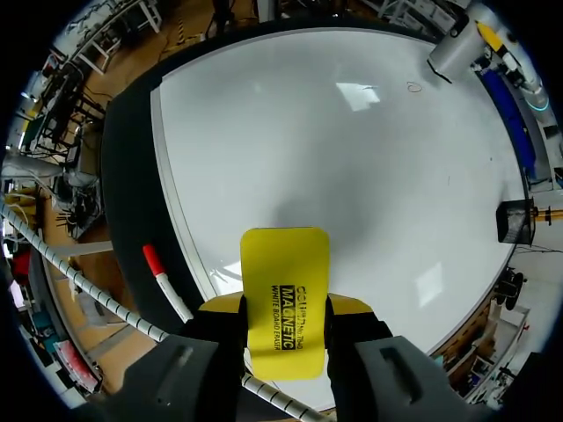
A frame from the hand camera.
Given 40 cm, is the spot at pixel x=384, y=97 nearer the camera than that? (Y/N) Y
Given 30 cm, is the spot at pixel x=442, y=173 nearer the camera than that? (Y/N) Y
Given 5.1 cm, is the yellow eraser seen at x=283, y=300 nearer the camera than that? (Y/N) N
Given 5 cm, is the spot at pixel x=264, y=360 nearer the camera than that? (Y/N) N
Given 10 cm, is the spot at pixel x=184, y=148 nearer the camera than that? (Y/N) N
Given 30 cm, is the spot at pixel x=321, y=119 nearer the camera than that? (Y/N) Y
